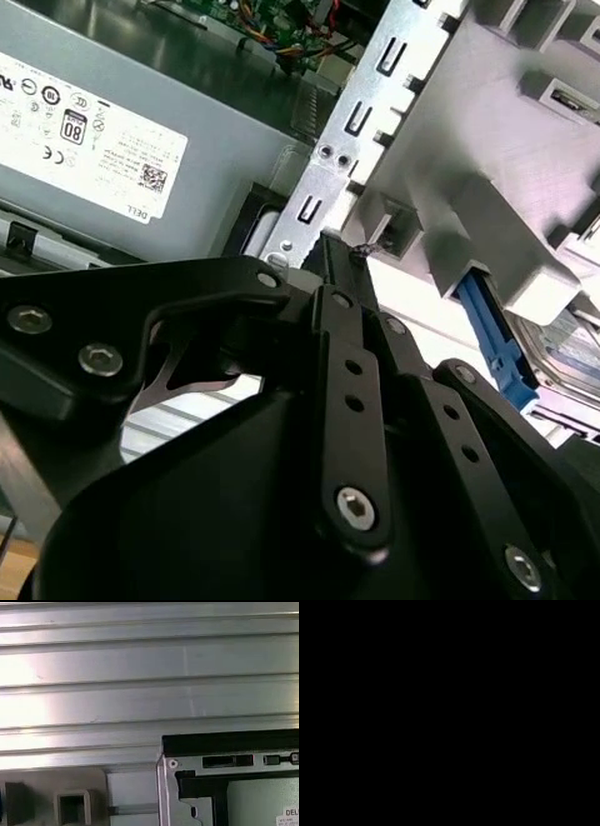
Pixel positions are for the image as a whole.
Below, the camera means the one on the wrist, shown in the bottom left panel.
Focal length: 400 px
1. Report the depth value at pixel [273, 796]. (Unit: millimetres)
209 mm
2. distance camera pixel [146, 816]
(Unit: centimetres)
36.1 cm
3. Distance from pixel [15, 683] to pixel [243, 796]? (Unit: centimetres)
25.9 cm
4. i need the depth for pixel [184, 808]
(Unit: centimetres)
19.5 cm
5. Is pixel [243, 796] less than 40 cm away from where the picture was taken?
yes
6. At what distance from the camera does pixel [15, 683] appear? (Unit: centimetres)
38.3 cm
